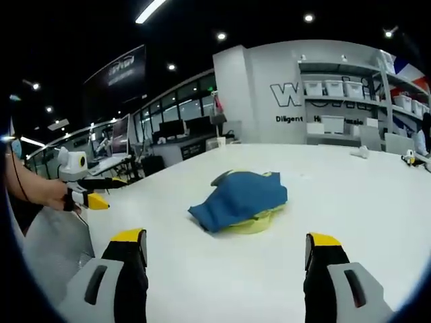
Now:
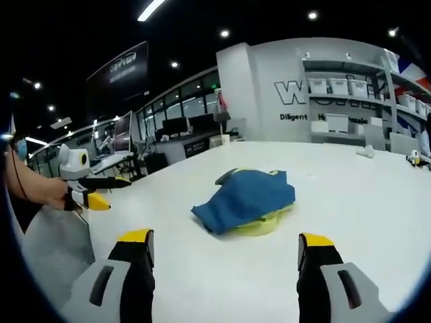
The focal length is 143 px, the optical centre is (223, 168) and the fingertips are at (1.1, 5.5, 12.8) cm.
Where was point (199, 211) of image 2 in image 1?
[196, 211]
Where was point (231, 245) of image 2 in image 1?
[225, 243]
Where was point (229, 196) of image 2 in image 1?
[223, 196]
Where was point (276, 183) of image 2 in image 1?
[269, 184]
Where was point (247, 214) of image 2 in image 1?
[241, 213]
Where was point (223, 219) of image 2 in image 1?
[218, 218]
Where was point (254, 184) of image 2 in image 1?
[248, 185]
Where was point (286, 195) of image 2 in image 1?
[279, 195]
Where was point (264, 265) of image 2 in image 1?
[257, 261]
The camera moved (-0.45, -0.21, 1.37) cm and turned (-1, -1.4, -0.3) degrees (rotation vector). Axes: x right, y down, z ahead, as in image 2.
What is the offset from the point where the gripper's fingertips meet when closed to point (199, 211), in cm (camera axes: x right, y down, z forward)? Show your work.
Match in image 1: (196, 211)
Lens distortion: small
Corrected for the turn = (196, 211) rotated by (1, 1.4, 0.3) degrees = (200, 208)
Disparity in y = 208 − 211 = -3 px, too small to triangulate
Depth by eye ≈ 30.3 cm
Right of the camera ≈ -5.1 cm
Down from the camera ≈ 9.5 cm
Offset = (right, down, depth) − fingertips = (-5.1, 9.5, 30.3) − (1.1, 5.5, 12.8) = (-6.2, 4.0, 17.5) cm
Would the fingertips close on that exact spot? no
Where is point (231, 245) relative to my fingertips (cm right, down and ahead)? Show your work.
Match in image 1: (225, 243)
Lens distortion: small
Corrected for the turn = (225, 243) rotated by (1, 1.4, 0.3) degrees = (228, 240)
Disparity in y = 240 − 245 = -5 px, too small to triangulate
Depth by eye ≈ 22.8 cm
Right of the camera ≈ 1.5 cm
Down from the camera ≈ 13.7 cm
Offset = (right, down, depth) − fingertips = (1.5, 13.7, 22.8) − (1.1, 5.5, 12.8) = (0.4, 8.2, 10.0) cm
Would the fingertips close on that exact spot? no
